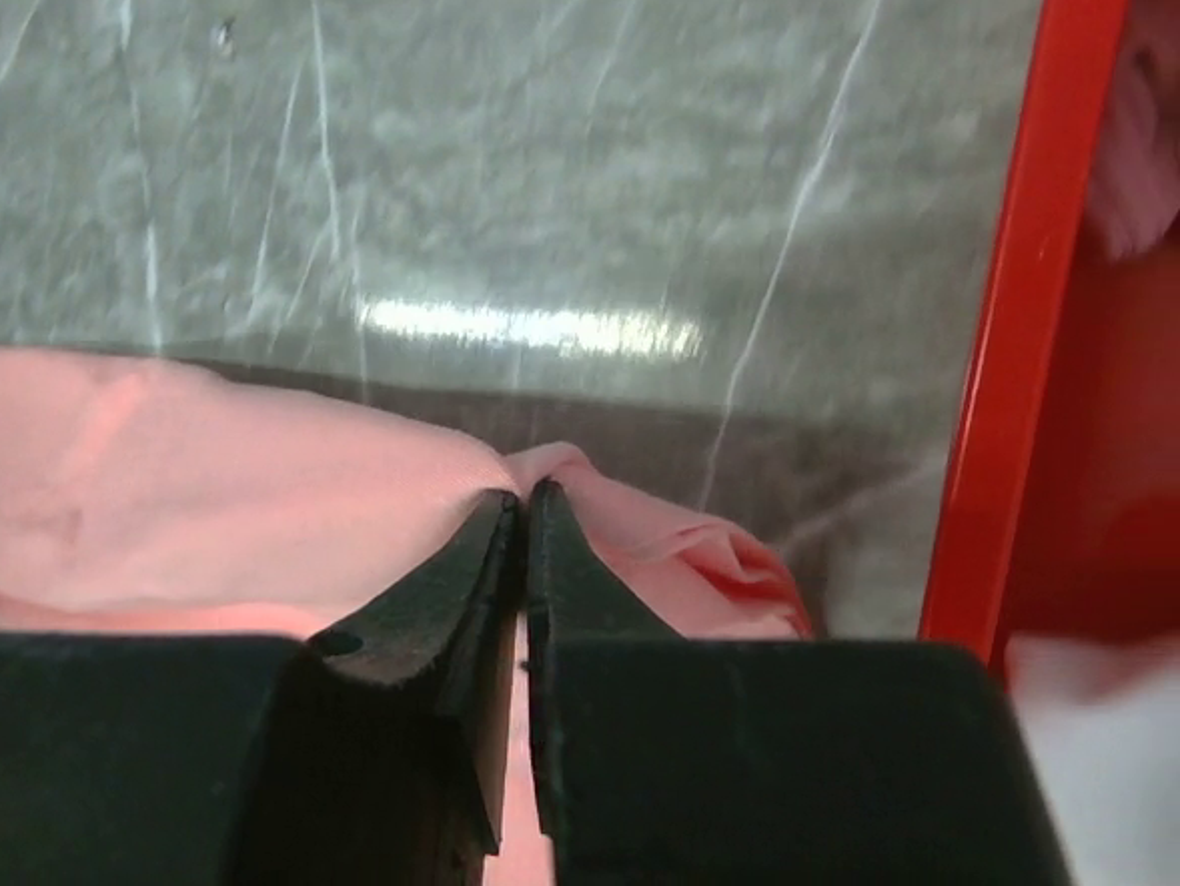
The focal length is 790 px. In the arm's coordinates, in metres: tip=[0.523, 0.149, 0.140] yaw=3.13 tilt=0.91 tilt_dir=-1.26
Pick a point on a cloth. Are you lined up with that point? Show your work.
Cloth: pixel (87, 494)
Where the gripper would land if lowered vertically: (681, 449)
Error right in the picture: about -0.252 m
Error up in the picture: about -0.025 m
Picture right, in the arm's axes = (cos(yaw), sin(yaw)) = (cos(3.13), sin(3.13)) = (-1.000, 0.012)
Picture up, in the arm's axes = (-sin(yaw), cos(yaw)) = (-0.012, -1.000)
Move = error right * picture right + error up * picture up = -0.252 * (-1.000, 0.012) + (-0.025) * (-0.012, -1.000) = (0.252, 0.022) m
Goal = tip + move = (0.523, 0.149) + (0.252, 0.022) = (0.775, 0.171) m
Length of the move = sqrt(0.252^2 + 0.022^2) = 0.253 m
Lined up (within 0.02 m)? 0.253 >= 0.02, so no
